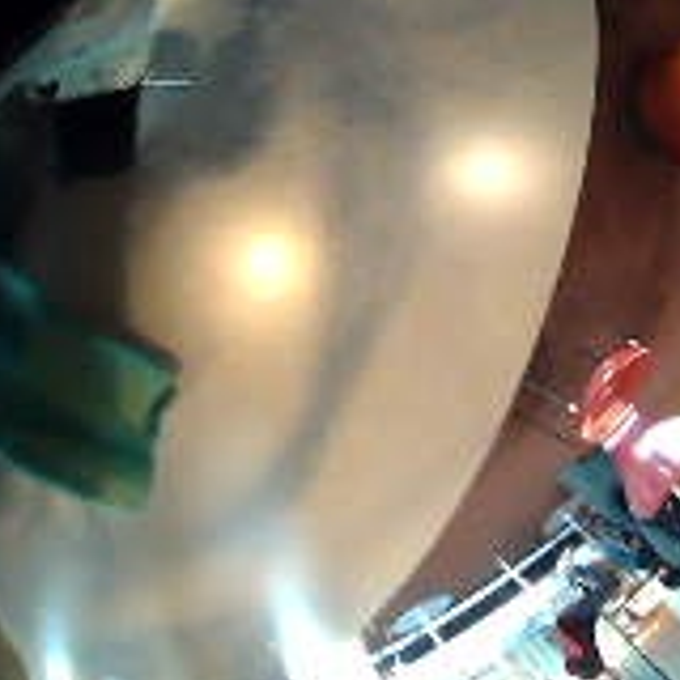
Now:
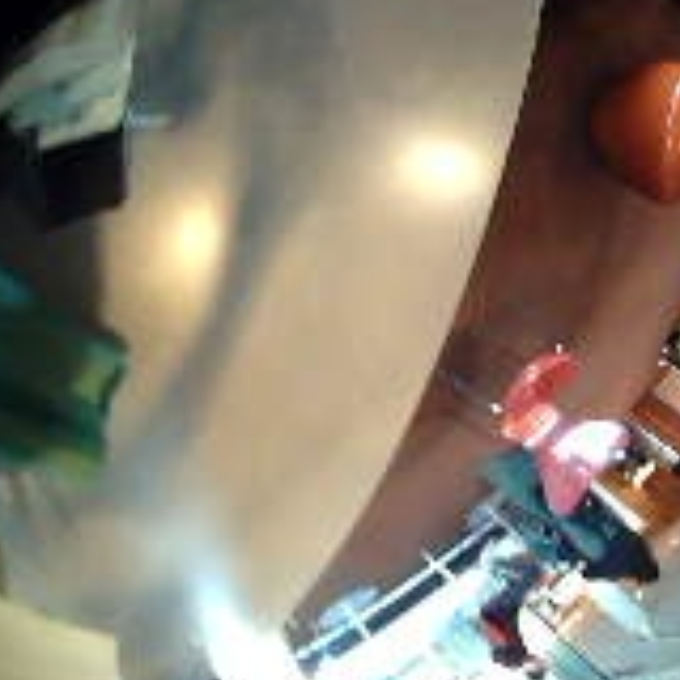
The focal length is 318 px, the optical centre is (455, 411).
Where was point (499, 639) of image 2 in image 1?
[573, 649]
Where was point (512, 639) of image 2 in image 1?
[587, 650]
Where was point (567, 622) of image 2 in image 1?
[644, 633]
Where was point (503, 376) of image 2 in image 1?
[578, 375]
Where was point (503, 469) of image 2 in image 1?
[581, 473]
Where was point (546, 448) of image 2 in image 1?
[626, 449]
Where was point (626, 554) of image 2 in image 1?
out of view
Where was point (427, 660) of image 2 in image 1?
[498, 669]
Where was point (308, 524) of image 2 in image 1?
[391, 523]
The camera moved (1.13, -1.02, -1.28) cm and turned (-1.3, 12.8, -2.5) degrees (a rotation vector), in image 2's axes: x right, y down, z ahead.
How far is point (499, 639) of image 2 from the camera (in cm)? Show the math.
Match in image 1: (573, 649)
Lens distortion: too large to triangulate
Depth ≈ 225.7 cm
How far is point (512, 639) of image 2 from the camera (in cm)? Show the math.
Match in image 1: (587, 650)
Lens distortion: too large to triangulate
Depth ≈ 225.5 cm
